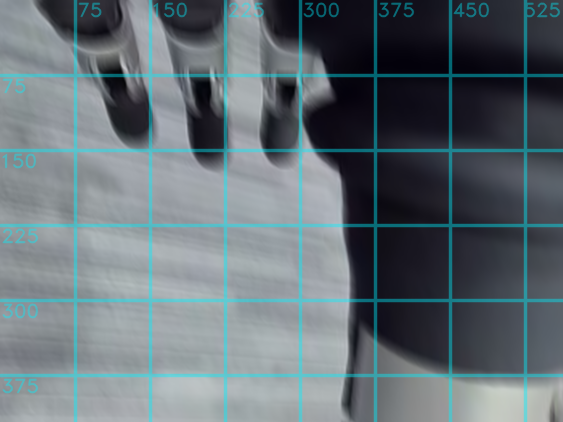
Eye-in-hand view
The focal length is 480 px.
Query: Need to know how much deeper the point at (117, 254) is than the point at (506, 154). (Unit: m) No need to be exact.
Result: 0.55m
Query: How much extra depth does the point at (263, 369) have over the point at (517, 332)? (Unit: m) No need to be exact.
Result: 0.61m
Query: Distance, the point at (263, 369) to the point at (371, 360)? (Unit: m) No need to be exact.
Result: 0.63m
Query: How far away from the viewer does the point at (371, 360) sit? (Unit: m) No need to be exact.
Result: 0.08m
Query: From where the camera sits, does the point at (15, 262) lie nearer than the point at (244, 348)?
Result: yes
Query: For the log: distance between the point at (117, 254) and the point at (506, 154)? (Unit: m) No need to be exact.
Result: 0.60m
